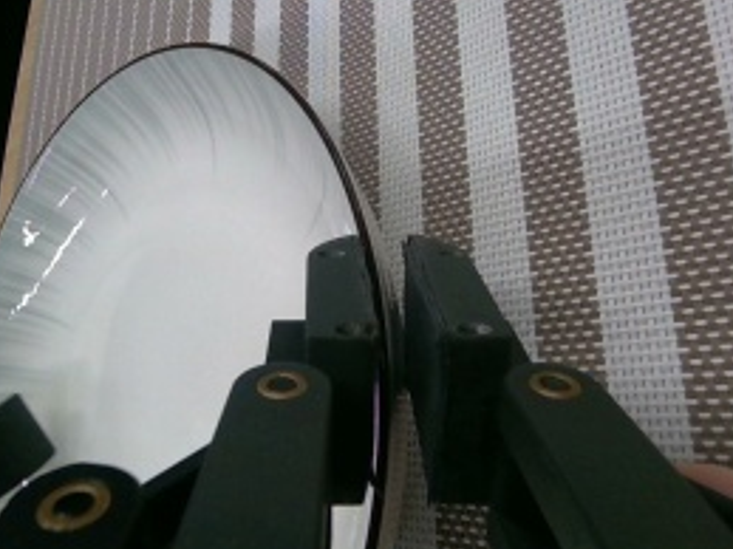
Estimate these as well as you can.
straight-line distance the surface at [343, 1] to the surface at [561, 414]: 13.1 cm
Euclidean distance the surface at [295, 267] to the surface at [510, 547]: 8.6 cm
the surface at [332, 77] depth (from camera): 15.8 cm
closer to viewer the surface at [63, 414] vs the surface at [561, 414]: the surface at [561, 414]
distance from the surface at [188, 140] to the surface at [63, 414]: 10.4 cm
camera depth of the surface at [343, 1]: 16.0 cm
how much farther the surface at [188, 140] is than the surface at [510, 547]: 9.9 cm
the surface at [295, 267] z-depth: 14.4 cm
